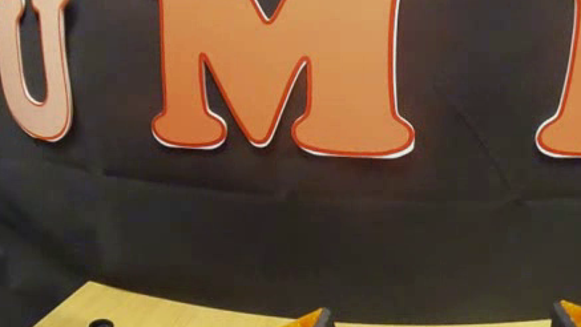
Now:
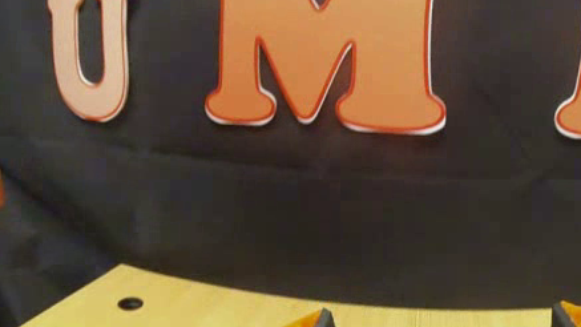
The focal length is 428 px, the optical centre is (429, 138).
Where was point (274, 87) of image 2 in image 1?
[223, 108]
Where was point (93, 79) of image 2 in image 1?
[38, 97]
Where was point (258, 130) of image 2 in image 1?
[210, 155]
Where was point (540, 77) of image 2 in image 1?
[521, 93]
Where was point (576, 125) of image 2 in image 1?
[559, 144]
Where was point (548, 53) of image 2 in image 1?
[530, 67]
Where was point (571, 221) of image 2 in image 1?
[550, 240]
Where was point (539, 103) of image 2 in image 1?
[518, 121]
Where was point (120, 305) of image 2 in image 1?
out of view
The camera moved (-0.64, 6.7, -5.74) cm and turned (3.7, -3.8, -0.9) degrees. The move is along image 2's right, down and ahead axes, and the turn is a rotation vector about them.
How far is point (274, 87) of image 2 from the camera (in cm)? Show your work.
Same point in image 1: (223, 108)
Lens distortion: too large to triangulate
Depth ≈ 56.6 cm
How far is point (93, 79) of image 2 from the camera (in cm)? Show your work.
Same point in image 1: (38, 97)
Lens distortion: too large to triangulate
Depth ≈ 58.0 cm
